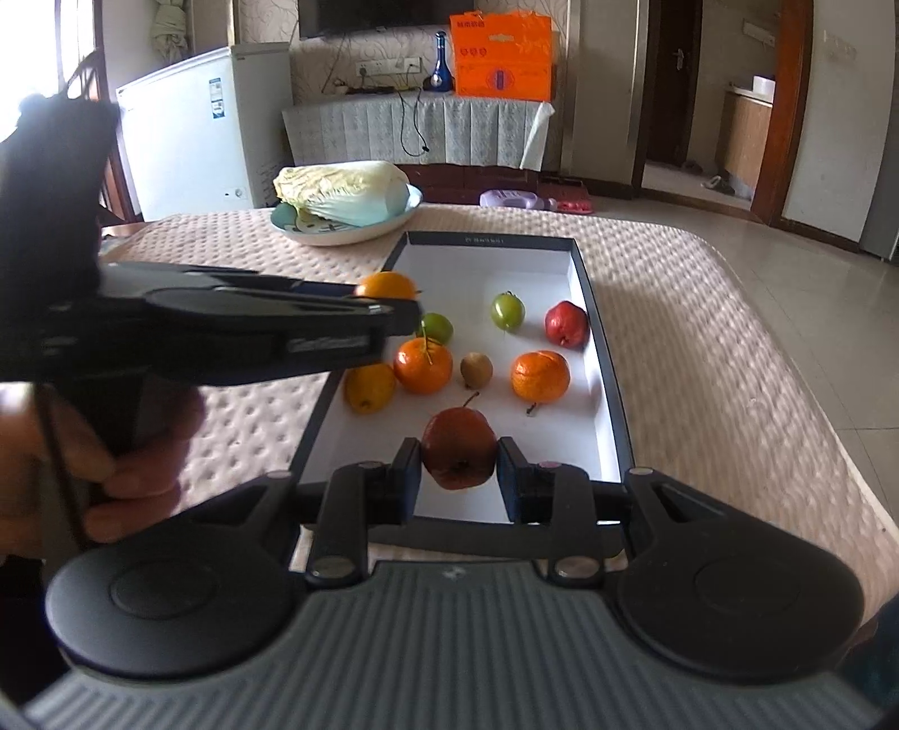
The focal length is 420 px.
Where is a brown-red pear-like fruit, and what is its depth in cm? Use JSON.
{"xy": [459, 448], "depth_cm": 12.2}
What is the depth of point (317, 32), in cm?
162.8
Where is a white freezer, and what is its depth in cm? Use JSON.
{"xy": [191, 124], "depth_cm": 144.2}
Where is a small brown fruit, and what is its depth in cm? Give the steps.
Location: (476, 369)
Opposite edges: (476, 352), (476, 389)
Apparent span = 389 - 352 = 37 px
True span ~ 2.5 cm
Depth = focal length * true span / apparent span = 420 * 2.5 / 37 = 28.4 cm
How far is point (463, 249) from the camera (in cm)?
41.1
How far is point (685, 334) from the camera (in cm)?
34.0
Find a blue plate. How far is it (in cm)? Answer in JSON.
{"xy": [337, 233], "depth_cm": 44.4}
